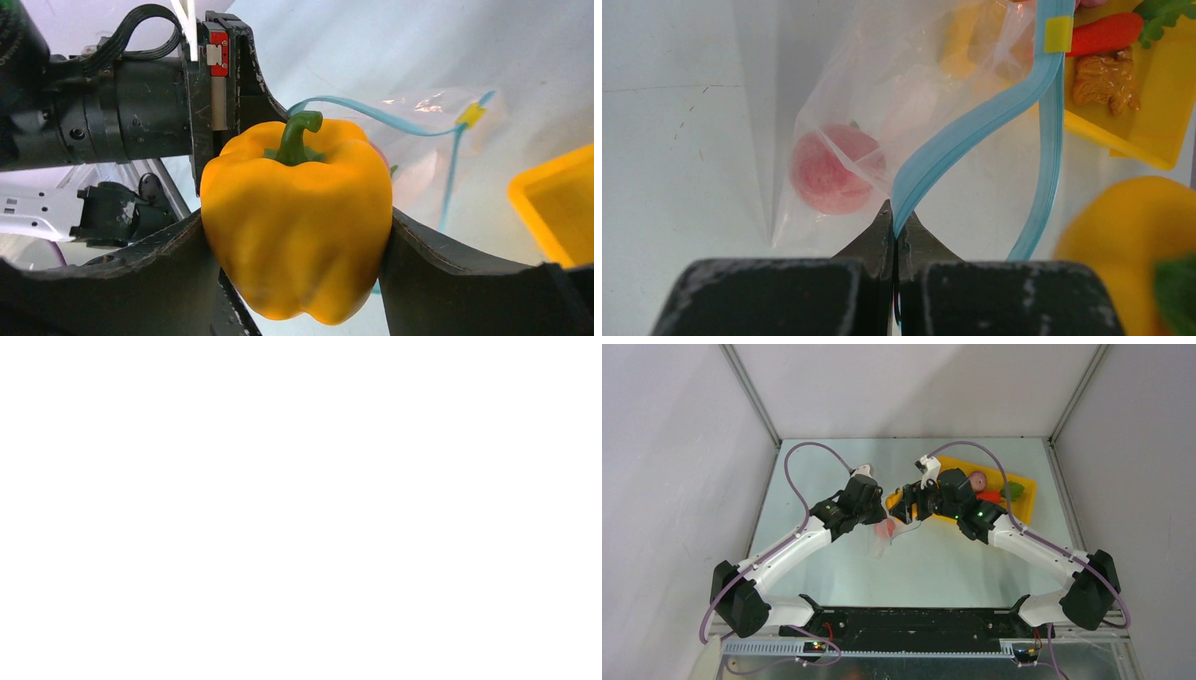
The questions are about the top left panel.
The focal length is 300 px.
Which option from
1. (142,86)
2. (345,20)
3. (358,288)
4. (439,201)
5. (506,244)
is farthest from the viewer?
(345,20)

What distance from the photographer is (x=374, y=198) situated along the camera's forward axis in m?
0.102

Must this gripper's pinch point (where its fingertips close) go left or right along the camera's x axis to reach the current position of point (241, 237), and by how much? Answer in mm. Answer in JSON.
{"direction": "left", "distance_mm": 19}

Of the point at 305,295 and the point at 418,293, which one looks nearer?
the point at 418,293

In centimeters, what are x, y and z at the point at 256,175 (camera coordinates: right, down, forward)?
(-1.4, 0.2, 9.9)

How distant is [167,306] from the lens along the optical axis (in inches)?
3.19

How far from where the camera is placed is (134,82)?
148 millimetres

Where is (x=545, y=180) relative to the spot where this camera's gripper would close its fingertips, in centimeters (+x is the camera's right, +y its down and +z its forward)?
(21.8, -0.7, 11.5)

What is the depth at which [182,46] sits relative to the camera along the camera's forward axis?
13.9cm

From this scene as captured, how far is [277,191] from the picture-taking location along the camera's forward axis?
9.7 cm

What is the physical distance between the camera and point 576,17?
336 mm

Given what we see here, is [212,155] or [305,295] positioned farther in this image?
[212,155]

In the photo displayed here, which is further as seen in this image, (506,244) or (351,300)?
(506,244)

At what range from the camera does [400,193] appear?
0.365 meters

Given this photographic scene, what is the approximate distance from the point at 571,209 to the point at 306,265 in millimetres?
323

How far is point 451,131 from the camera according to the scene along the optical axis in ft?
1.178

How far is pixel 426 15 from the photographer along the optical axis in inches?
16.26

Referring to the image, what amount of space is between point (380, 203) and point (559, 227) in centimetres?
29.7

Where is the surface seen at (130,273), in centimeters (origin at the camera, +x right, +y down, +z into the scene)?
(-3.6, 2.2, 6.3)

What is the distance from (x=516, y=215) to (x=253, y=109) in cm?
29.6

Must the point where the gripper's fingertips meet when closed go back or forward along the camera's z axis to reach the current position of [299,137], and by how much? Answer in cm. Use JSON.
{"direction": "back", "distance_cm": 3.8}

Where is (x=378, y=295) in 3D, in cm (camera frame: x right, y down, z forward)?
(9.0, 14.7, 34.6)

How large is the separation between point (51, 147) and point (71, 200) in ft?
0.952

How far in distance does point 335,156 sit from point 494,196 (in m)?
0.291

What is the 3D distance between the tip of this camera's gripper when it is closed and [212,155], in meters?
0.054

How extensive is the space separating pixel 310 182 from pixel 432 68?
14.29 inches

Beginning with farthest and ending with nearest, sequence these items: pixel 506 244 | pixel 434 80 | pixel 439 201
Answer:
1. pixel 434 80
2. pixel 439 201
3. pixel 506 244
